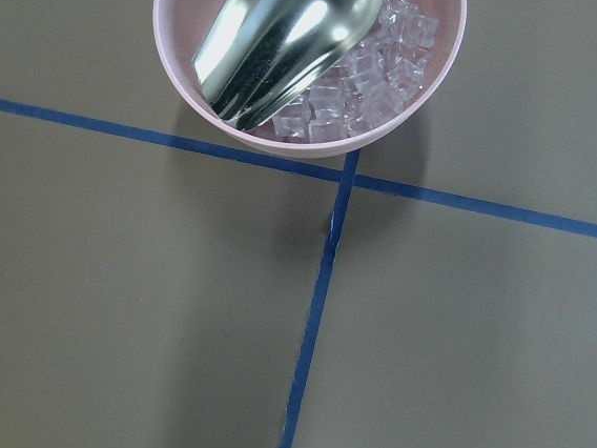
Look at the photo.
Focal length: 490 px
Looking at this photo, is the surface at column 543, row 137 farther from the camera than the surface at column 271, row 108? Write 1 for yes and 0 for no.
1
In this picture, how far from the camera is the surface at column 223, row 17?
33.3 centimeters.
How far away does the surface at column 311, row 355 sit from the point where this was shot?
Roughly 36.2 centimeters from the viewpoint.
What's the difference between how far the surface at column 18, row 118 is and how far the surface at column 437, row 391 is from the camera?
Roughly 6.4 centimeters farther from the camera.
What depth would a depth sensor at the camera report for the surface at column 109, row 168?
Looks like 40.1 centimeters.
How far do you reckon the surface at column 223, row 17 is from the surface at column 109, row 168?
They're about 15.7 centimeters apart.
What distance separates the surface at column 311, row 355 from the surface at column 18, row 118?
It's about 31.7 centimeters.
